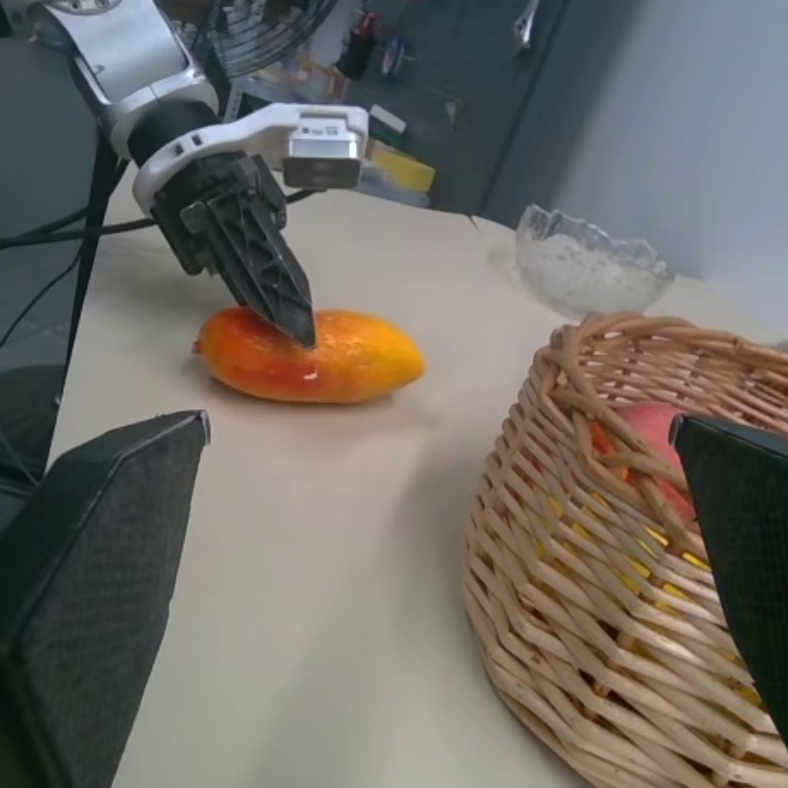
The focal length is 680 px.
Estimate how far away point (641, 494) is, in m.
0.180
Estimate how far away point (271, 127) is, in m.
0.316
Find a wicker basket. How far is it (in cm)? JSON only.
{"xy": [591, 598], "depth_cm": 19.5}
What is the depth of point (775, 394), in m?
0.323
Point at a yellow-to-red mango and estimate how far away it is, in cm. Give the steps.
Location: (362, 358)
Opposite edges: (195, 352), (421, 359)
Size in pixels = sqrt((421 - 195)^2 + (359 - 352)^2) = 226 px
Physical size ≈ 10.9 cm
Depth = focal length * physical size / size in pixels = 680 * 10.9 / 226 = 32.8 cm
